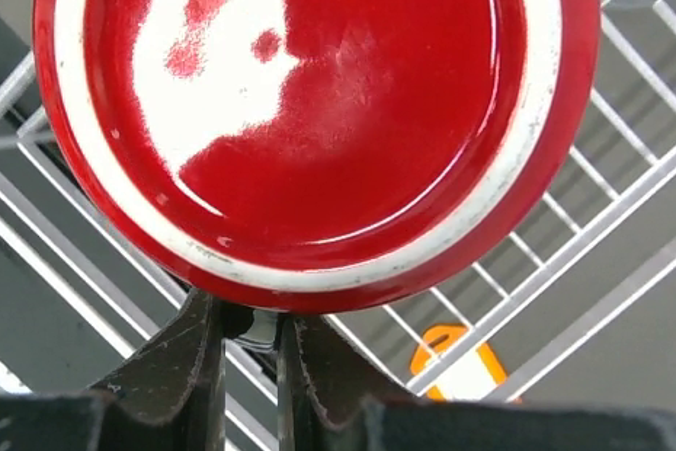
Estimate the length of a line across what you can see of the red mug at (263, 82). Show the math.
True size ≈ 9.3 cm
Endpoints: (39, 82), (590, 82)
Size in the image = 590 - 39 = 551 px
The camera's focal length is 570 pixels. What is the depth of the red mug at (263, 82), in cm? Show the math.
Depth = focal length × true size / size in the image = 570 × 9.3 / 551 = 9.6 cm
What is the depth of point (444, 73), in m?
0.095
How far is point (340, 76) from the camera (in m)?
0.097
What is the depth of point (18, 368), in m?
0.358
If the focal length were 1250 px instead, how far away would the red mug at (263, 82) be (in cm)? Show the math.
Depth = focal length × true size / size in the image = 1250 × 9.3 / 551 = 21.1 cm
